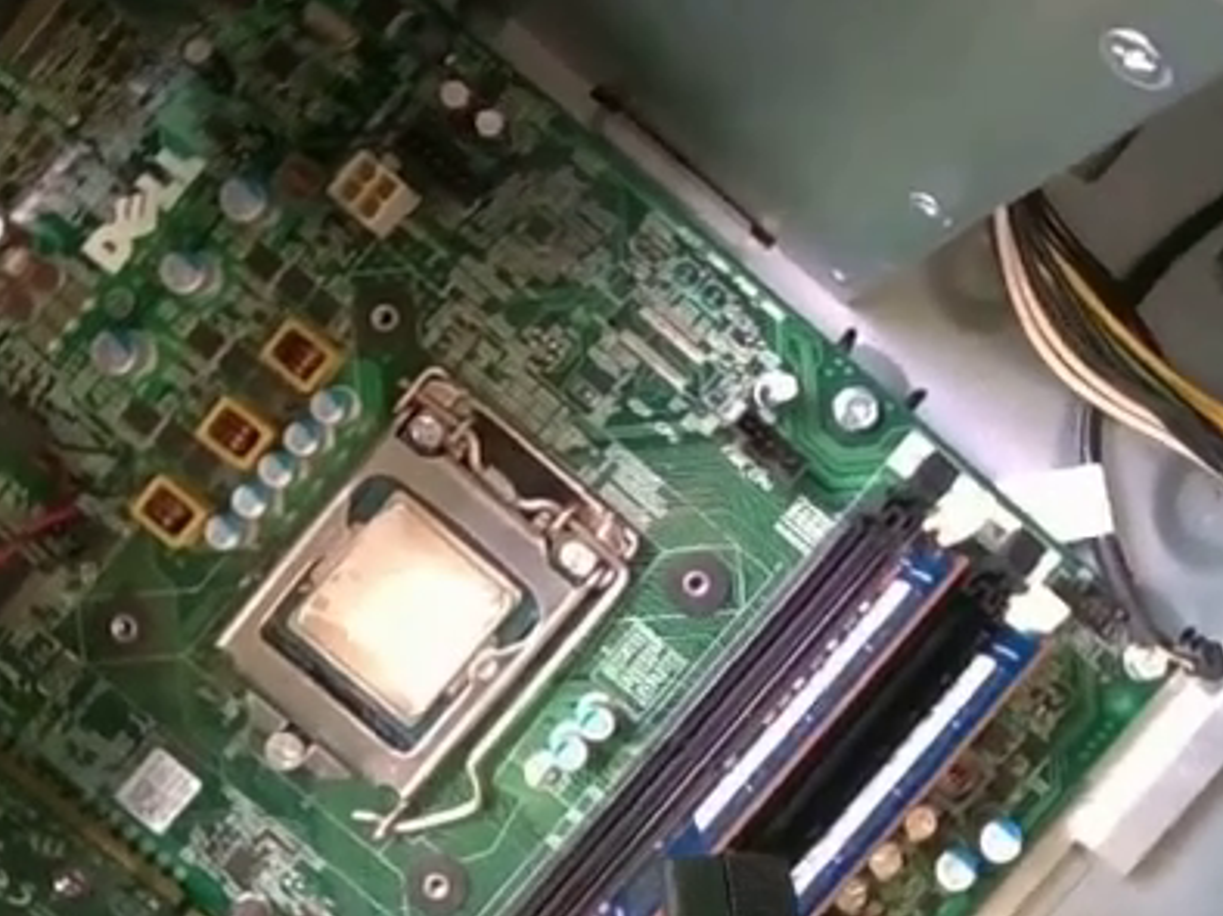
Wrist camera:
Tell me the width of the processor socket at (x=460, y=566) in the real world. Roughly is fine.

68 millimeters

